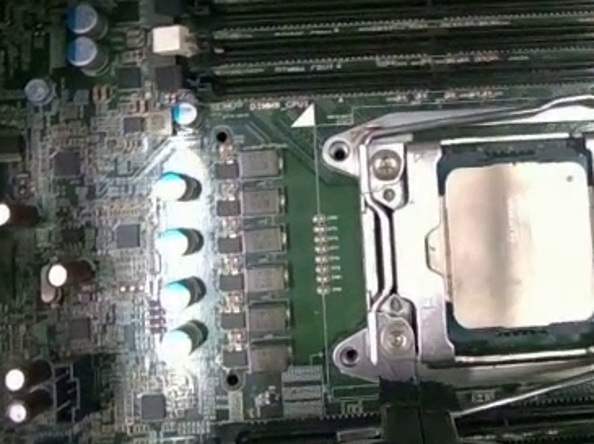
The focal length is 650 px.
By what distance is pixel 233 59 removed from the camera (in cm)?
17.8

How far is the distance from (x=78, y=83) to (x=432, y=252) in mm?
109

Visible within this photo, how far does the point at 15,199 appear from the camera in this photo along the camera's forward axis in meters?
0.188

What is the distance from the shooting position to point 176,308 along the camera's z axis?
0.177 metres

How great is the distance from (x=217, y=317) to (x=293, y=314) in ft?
0.068

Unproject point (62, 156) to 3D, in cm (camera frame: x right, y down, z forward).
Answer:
(-6.4, -1.8, 18.7)

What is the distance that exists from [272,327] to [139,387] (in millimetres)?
41

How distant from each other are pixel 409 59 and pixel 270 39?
0.039 m

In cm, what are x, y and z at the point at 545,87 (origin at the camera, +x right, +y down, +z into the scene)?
(7.0, -3.8, 17.2)

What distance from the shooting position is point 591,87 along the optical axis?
0.171 m

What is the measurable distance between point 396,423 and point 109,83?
0.392 ft

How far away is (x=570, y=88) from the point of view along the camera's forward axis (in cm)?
17.2

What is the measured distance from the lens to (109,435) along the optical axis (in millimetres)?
187

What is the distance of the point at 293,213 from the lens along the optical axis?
0.181m

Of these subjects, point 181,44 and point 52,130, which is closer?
point 181,44

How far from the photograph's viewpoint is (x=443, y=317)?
6.73 inches

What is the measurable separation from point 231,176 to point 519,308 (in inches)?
3.38

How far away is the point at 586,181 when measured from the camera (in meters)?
0.167

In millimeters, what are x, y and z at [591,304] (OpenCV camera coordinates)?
(79, 22, 167)
